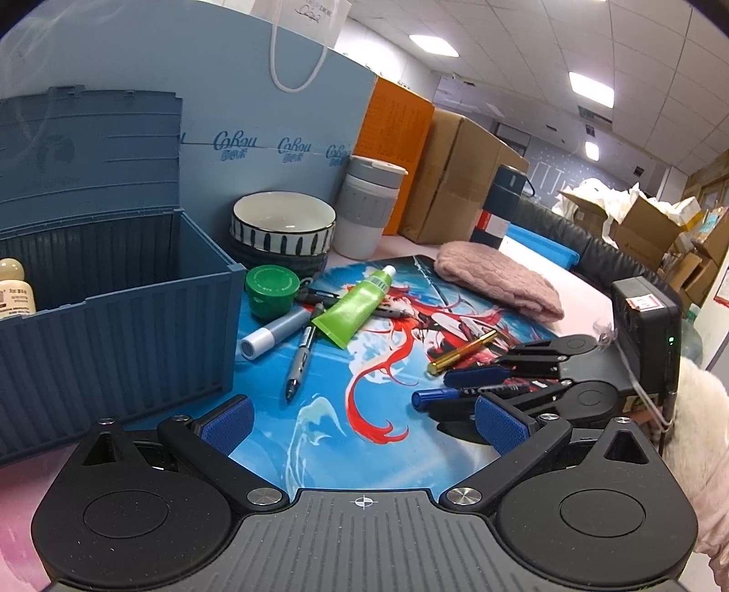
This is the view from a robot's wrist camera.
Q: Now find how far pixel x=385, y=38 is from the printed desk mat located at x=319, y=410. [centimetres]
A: 561cm
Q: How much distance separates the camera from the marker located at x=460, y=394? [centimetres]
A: 25cm
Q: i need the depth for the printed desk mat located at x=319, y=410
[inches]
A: 9in
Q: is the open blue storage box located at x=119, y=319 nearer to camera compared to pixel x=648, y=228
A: yep
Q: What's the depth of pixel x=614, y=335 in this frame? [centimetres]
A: 23cm
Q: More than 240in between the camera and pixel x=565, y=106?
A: nope
